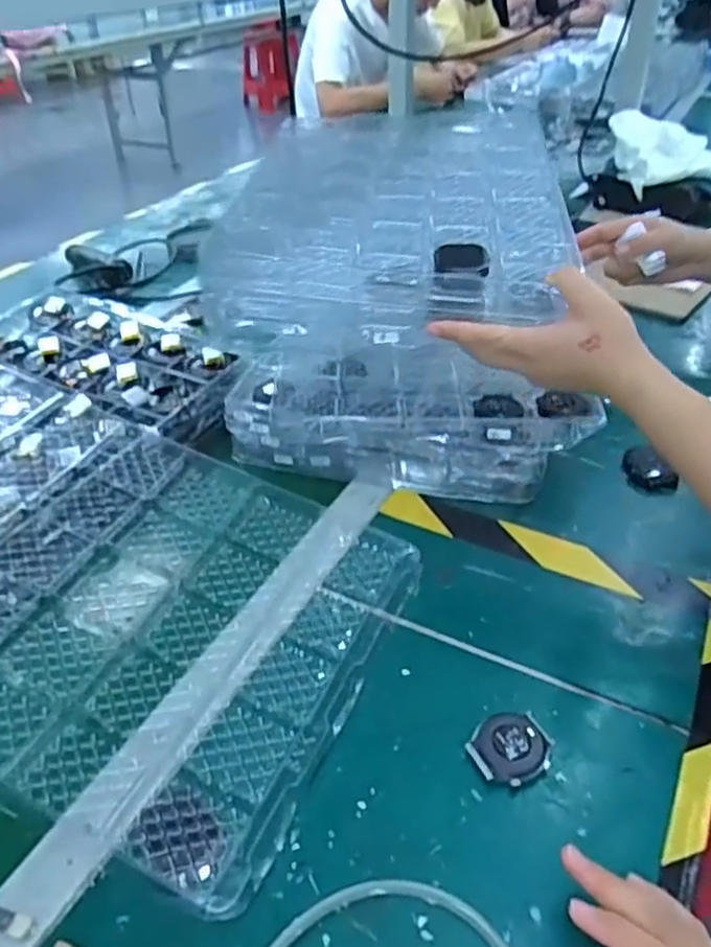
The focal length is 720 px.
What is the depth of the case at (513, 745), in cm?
45.9
